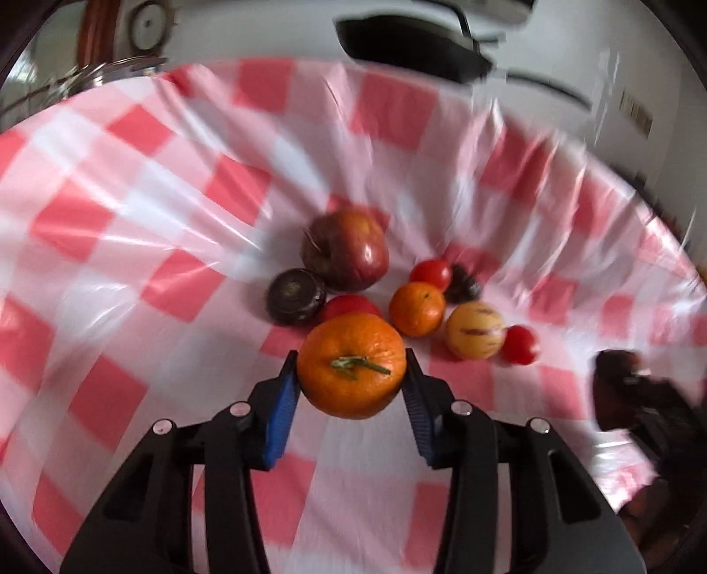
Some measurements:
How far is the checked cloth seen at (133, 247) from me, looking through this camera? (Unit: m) Looks like 0.145 meters.
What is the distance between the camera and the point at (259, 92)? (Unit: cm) It's about 17.1 centimeters away.
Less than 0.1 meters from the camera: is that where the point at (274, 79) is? No
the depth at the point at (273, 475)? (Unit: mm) About 111 millimeters from the camera.
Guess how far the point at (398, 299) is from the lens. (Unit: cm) The camera is 18.9 centimeters from the point at (398, 299).
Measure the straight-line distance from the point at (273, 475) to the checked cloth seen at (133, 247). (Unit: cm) About 17.2 centimeters apart.
